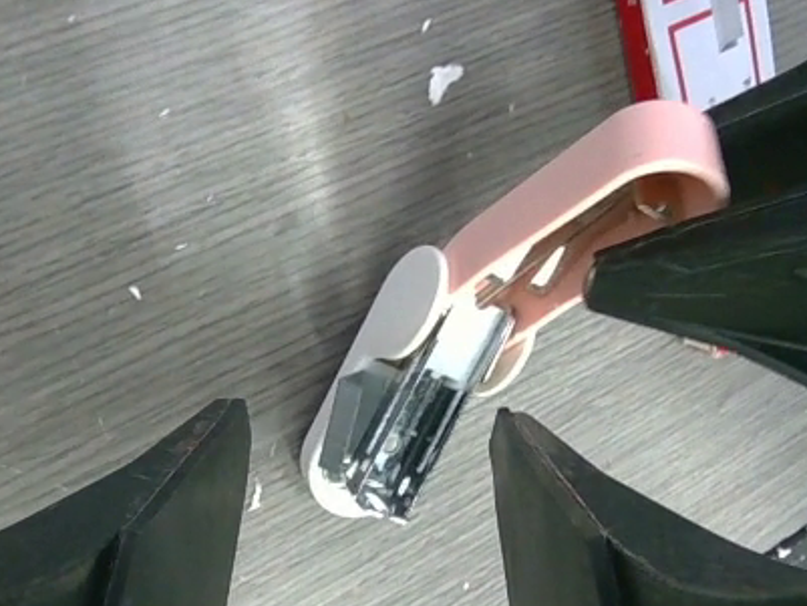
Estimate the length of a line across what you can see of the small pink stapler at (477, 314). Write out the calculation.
Real size ≈ 11.1 cm
Edge pixels: (309, 480), (689, 107)
Size in the image = √((689 − 309)² + (480 − 107)²) = 532 px
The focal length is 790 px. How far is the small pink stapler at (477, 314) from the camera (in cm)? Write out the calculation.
Distance = focal length × real size / size in the image = 790 × 11.1 / 532 = 16.5 cm
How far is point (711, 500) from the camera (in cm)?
25.8
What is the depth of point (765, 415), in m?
0.26
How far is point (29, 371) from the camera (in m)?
0.16
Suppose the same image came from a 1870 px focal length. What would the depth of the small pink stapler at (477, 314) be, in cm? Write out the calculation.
Distance = focal length × real size / size in the image = 1870 × 11.1 / 532 = 39.0 cm
